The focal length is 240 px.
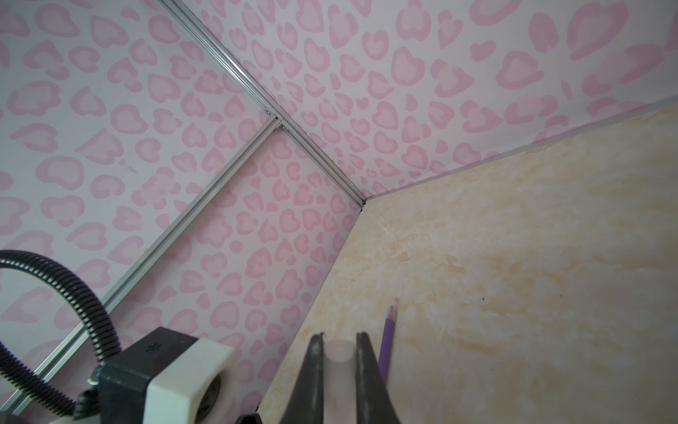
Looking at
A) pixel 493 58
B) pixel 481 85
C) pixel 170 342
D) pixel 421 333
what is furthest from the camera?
pixel 481 85

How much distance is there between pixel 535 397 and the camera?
23.7 centimetres

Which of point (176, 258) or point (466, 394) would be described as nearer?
point (466, 394)

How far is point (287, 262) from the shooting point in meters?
0.739

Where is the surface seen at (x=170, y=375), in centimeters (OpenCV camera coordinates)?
(-7.0, 6.3, 9.9)

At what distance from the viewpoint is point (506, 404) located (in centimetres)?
25.0

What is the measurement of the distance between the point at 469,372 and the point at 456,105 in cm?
44.5

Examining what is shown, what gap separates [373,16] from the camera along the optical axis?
1.471 feet

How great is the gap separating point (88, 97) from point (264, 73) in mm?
409

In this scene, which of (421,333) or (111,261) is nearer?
(421,333)

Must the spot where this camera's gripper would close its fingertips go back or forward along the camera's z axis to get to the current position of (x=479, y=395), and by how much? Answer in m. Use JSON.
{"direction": "forward", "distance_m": 0.177}

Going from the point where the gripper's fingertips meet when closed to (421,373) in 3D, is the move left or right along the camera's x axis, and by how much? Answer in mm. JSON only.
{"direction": "right", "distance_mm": 120}

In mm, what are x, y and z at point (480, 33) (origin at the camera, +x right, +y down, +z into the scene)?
(233, -274, 386)

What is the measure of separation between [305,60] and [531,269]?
60.9 centimetres

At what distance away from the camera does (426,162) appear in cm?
62.9

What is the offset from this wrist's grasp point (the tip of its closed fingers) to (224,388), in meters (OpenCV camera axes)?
(-0.055, 0.030, 0.022)

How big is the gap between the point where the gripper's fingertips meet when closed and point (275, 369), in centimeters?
71.5

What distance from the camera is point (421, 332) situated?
14.66 inches

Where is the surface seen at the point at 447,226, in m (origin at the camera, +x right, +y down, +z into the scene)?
(0.219, 0.025, 0.472)

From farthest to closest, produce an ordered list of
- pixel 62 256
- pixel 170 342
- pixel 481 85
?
pixel 62 256 > pixel 481 85 > pixel 170 342

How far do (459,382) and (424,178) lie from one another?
19.02 inches

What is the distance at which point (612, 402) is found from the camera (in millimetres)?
202

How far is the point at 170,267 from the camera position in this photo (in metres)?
0.586

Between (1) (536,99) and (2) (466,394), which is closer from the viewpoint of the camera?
(2) (466,394)

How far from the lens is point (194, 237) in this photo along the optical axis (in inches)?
24.42

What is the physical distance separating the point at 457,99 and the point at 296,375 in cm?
64.7

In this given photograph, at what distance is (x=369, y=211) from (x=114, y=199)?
0.657 meters
